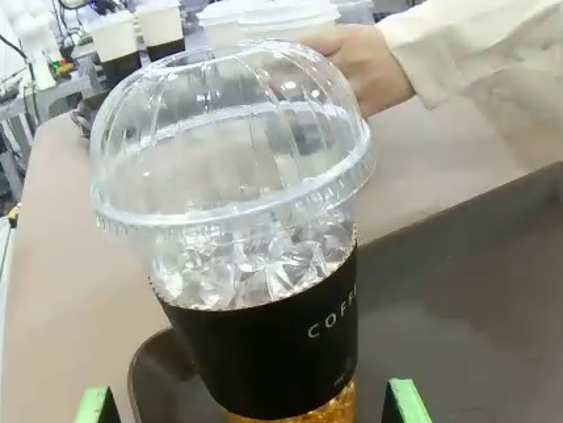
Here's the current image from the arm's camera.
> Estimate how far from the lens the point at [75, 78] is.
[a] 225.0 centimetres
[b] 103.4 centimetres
[a]
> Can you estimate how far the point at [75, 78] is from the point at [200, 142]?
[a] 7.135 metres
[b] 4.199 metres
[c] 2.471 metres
[c]
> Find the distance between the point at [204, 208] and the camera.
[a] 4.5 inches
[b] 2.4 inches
[a]
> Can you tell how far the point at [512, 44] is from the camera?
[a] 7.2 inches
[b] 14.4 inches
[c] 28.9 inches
[b]
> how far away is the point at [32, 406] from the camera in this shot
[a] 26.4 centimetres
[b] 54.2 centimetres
[a]
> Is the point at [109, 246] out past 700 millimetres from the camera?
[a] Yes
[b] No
[b]
